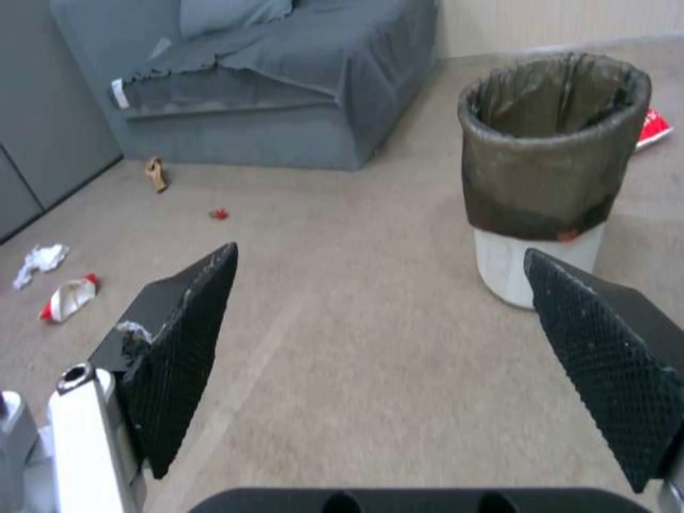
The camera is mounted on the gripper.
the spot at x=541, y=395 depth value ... 20.0 inches
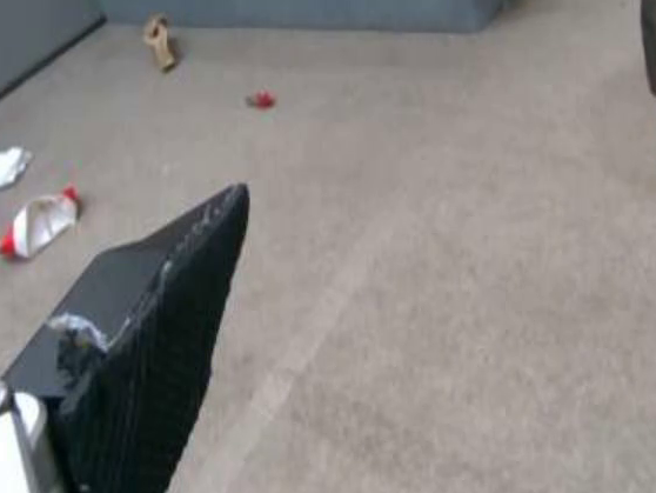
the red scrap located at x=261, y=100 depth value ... 47.9 inches
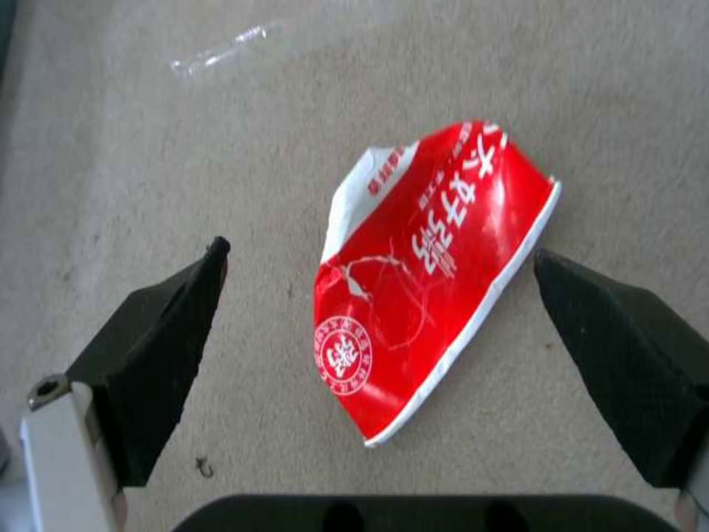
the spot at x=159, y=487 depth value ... 11.3 inches
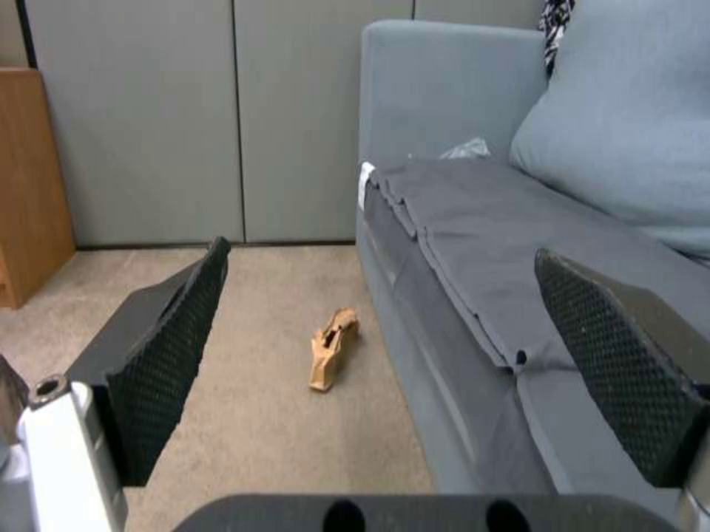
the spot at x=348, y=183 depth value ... 50.0 inches
